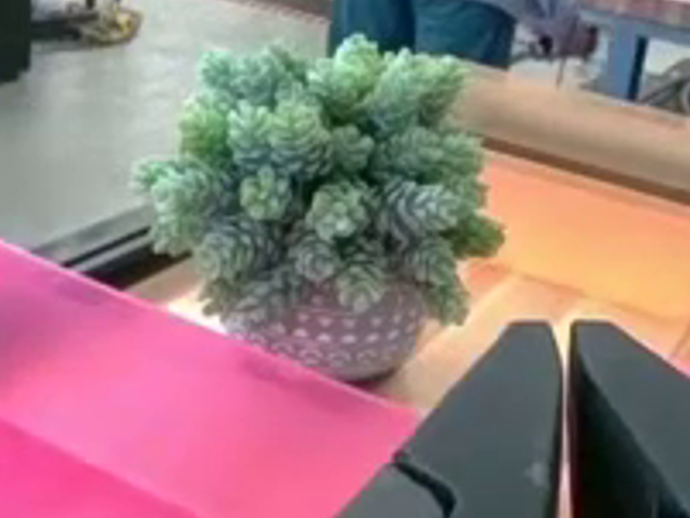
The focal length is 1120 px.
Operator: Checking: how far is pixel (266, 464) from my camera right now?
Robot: Approx. 38.8 cm.
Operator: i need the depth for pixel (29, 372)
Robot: Approx. 44.1 cm.
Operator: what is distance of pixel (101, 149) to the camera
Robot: Approx. 340.0 cm.
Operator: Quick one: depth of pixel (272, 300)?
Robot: Approx. 43.8 cm.
